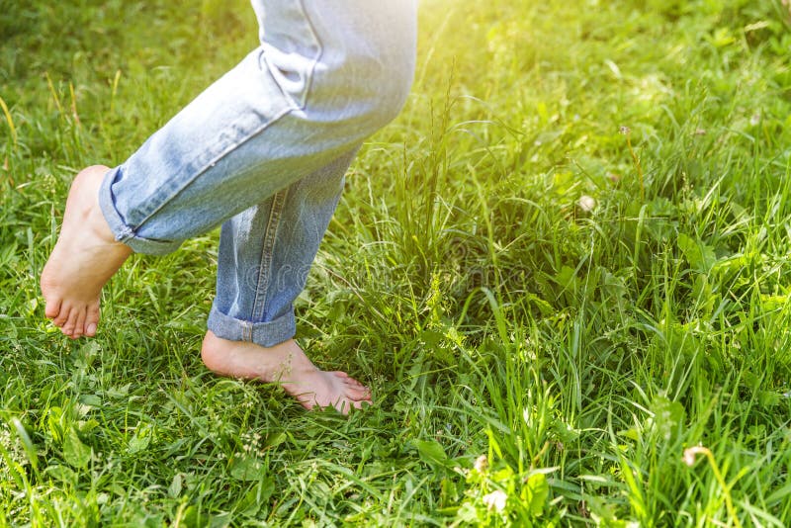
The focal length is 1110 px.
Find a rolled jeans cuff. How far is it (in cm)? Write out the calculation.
Position in the image: (252, 328)
Edge pixels: (207, 324), (296, 332)
Apparent size = sqrt((296 - 207)^2 + (332 - 324)^2) = 89 px
True size: about 12.5 cm
Depth = focal length * true size / apparent size = 1110 * 12.5 / 89 = 155.9 cm
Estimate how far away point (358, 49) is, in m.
1.25
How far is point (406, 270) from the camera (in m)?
1.70
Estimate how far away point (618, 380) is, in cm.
152.9
